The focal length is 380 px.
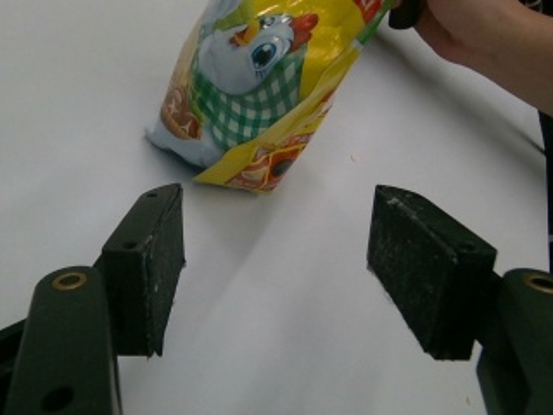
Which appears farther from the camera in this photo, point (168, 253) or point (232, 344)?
point (232, 344)

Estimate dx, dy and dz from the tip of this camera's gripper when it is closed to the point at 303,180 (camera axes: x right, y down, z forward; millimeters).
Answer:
(17, -18, 121)

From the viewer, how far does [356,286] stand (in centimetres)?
21.4

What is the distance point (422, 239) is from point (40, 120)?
17.2cm

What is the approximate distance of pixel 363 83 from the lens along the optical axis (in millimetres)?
321

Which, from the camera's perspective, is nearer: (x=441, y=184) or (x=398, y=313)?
(x=398, y=313)

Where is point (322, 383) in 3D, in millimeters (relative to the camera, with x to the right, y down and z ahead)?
(21, 81, 176)

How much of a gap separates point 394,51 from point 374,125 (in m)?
0.12

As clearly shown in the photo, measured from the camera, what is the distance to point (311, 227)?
218mm

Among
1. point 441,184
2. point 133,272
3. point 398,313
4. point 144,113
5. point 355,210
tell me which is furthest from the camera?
point 441,184

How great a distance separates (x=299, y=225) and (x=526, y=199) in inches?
10.09

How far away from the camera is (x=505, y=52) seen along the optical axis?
0.32 m

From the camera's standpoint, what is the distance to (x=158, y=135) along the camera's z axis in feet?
0.60

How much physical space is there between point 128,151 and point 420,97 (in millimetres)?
277

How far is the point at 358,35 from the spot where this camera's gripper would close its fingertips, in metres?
0.07

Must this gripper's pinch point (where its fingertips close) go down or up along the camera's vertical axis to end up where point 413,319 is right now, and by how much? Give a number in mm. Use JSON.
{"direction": "down", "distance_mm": 23}

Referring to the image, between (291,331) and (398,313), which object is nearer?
(291,331)

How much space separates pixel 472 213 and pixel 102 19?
0.970 ft

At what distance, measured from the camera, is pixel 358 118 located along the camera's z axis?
11.54 inches

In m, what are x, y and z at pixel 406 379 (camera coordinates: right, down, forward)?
(0.067, 0.089, 0.201)

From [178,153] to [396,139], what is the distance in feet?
0.62

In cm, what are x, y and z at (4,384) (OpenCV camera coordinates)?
(-4.7, 3.1, 6.0)

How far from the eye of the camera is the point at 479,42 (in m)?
0.32

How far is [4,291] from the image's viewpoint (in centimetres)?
12.9

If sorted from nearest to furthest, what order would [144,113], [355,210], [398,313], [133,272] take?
1. [133,272]
2. [144,113]
3. [398,313]
4. [355,210]

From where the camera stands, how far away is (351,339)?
19.5 cm

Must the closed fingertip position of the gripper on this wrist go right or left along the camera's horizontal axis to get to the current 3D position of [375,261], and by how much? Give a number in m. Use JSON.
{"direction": "right", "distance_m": 0.028}
